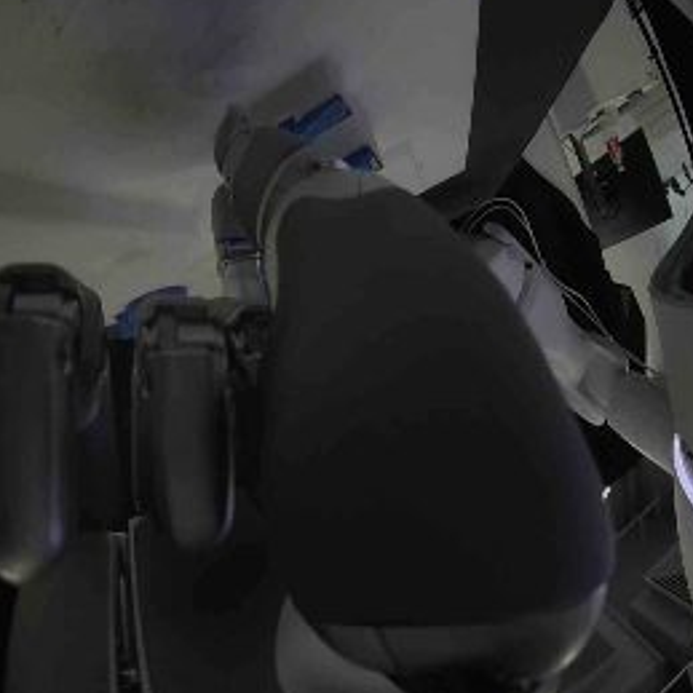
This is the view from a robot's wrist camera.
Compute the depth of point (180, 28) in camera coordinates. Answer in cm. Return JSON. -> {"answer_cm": 7.3}
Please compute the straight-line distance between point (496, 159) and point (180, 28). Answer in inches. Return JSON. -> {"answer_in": 16.3}
